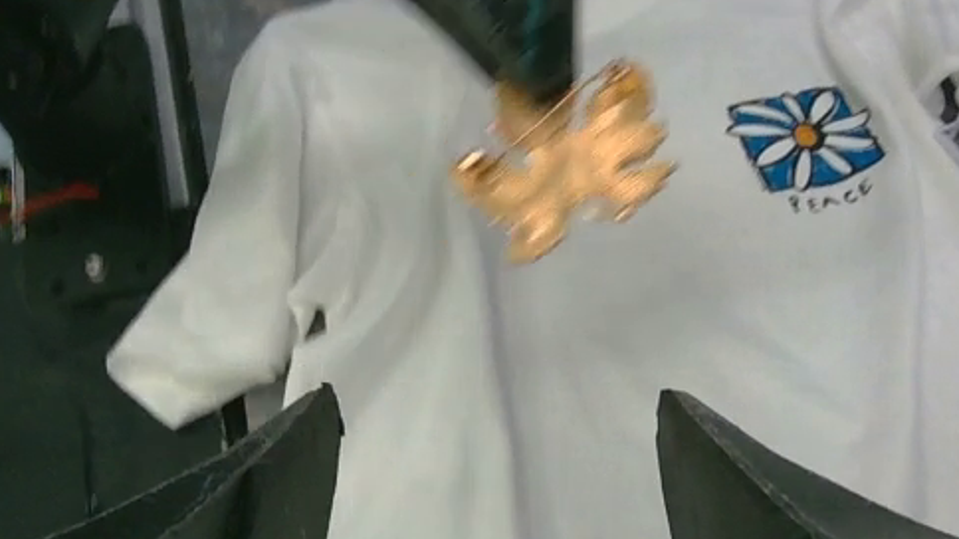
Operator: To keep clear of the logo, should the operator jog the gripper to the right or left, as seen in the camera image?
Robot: left
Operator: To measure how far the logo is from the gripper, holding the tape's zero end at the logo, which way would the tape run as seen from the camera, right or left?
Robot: left
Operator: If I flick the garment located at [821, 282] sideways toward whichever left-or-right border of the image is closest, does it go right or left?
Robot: right
